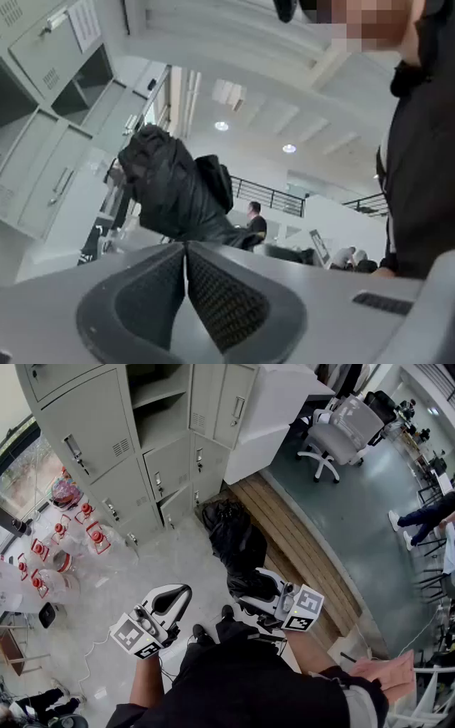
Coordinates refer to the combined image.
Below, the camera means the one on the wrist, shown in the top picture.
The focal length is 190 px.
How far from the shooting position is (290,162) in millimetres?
6319

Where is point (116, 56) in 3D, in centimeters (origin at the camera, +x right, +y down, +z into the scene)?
(-104.8, -122.8, 137.4)

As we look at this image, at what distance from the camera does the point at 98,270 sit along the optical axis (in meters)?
0.068

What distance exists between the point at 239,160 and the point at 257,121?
4.972 feet

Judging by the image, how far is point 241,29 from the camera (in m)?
1.432

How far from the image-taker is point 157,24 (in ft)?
4.665

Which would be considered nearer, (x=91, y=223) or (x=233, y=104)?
(x=91, y=223)

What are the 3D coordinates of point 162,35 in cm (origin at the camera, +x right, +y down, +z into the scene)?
(-60.3, -149.4, 148.6)

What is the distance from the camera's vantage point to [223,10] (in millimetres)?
1272

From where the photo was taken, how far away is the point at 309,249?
0.844ft

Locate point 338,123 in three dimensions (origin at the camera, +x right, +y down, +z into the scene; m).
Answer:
(1.261, -0.619, 1.967)

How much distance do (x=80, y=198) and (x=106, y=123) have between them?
1.598 feet

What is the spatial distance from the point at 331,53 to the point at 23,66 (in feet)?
6.900

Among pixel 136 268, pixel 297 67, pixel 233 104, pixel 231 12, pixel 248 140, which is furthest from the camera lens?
pixel 248 140

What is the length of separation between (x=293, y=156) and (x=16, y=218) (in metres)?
6.516

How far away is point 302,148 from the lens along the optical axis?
592.5cm

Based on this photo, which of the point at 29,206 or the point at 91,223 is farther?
the point at 91,223

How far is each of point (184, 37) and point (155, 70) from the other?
1.191 metres

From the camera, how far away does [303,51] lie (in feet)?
5.073

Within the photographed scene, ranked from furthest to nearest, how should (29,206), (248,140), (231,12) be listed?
(248,140) > (231,12) > (29,206)

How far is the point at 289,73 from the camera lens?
1689 mm

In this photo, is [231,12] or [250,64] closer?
[231,12]

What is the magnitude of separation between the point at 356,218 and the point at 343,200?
1032 millimetres
